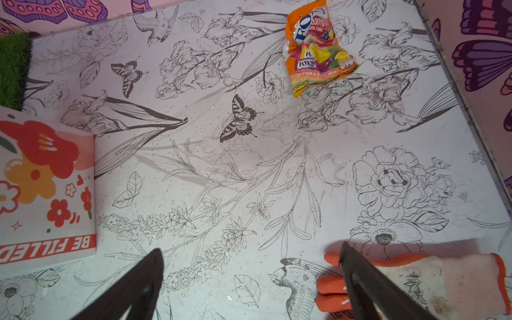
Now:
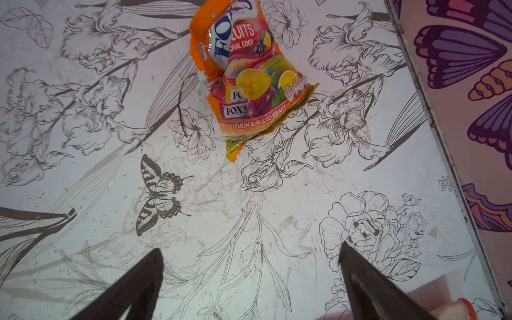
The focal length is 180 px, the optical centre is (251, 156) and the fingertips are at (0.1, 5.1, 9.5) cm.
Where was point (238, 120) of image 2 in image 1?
[306, 69]
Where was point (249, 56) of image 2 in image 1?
[318, 37]
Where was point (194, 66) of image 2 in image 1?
[278, 48]
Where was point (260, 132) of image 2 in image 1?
[318, 81]
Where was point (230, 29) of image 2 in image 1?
[310, 21]
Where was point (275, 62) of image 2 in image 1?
[334, 46]
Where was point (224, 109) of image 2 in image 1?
[298, 63]
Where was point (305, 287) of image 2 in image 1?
[335, 210]
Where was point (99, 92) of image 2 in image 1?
[219, 56]
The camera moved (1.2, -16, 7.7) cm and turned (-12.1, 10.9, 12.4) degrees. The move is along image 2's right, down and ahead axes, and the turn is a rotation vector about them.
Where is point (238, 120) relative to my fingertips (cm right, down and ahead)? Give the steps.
Same point in image 1: (306, 69)
Lens distortion: small, but non-square pixels can throw off triangulation
Estimated depth ~ 18.0 cm
Right of the camera ~ -1.3 cm
Down from the camera ~ -3.4 cm
Offset = (right, down, depth) - fingertips = (-1.3, -3.4, 18.0) - (0.1, 5.1, 9.5) = (-1.4, -8.5, 8.5) cm
Is that point where the fingertips would close? no
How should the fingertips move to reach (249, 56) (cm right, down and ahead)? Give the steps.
Same point in image 1: (318, 37)
Lens distortion: small, but non-square pixels can throw off triangulation
Estimated depth ~ 18.7 cm
Right of the camera ~ -0.2 cm
Down from the camera ~ -9.8 cm
Offset = (right, down, depth) - fingertips = (-0.2, -9.8, 18.7) - (0.1, 5.1, 9.5) = (-0.3, -14.9, 9.2) cm
Is that point where the fingertips would close? no
